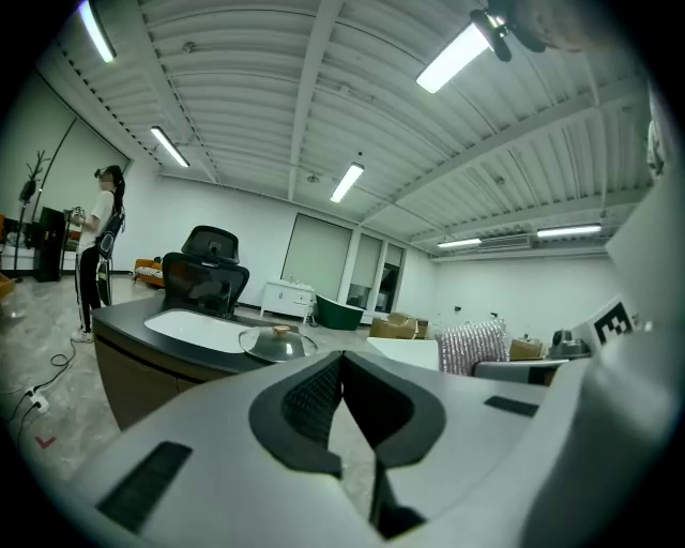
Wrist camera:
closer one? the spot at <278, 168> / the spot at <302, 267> spot at <278, 168>
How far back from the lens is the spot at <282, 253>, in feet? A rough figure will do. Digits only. 12
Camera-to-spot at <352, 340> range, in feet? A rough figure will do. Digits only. 10
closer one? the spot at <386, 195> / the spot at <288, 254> spot at <386, 195>
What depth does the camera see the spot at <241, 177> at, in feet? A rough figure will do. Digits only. 10
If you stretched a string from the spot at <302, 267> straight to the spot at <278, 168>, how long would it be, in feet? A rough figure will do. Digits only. 7
